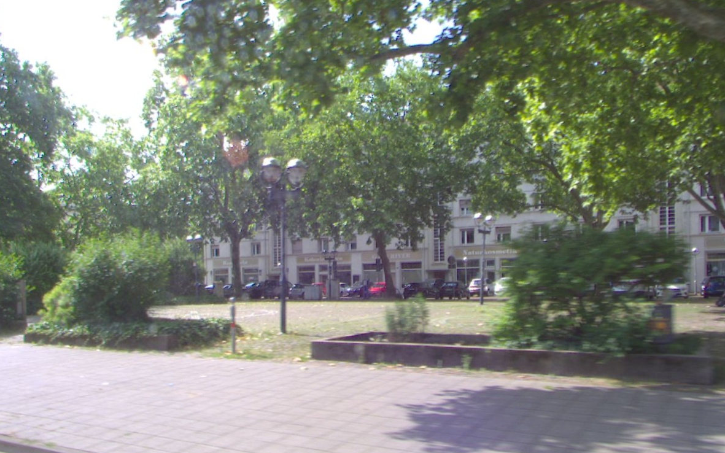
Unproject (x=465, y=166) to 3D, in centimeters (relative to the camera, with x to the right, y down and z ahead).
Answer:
(766, -419, 4588)

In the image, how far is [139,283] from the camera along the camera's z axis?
43.1 ft

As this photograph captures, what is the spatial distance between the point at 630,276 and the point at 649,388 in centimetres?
231

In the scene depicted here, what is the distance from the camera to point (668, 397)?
264 inches

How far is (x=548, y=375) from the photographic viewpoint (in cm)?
808

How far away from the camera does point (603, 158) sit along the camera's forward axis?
23510mm

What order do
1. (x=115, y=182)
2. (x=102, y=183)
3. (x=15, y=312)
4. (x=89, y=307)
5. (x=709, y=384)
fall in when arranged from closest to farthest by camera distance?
(x=709, y=384), (x=89, y=307), (x=15, y=312), (x=102, y=183), (x=115, y=182)

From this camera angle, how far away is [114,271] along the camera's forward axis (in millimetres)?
12680

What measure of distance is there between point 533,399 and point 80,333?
10133 mm

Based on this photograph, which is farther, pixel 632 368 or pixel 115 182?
pixel 115 182

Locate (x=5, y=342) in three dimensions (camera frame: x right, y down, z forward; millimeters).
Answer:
(-8575, 2651, 13945)

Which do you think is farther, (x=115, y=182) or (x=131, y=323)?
(x=115, y=182)

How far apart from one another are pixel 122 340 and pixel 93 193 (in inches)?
1891

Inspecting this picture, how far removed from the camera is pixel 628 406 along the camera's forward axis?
6323 mm

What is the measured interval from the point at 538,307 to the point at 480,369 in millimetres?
1450

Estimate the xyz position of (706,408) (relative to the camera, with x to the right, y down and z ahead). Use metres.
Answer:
(3.53, 1.80, 6.17)

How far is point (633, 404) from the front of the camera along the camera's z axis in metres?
6.37

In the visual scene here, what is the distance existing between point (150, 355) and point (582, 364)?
758 cm

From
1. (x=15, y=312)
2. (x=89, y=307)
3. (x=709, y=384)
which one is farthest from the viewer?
(x=15, y=312)

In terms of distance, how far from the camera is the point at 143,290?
42.9ft

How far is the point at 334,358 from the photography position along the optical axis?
9.69m

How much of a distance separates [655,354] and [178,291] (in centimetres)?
3269
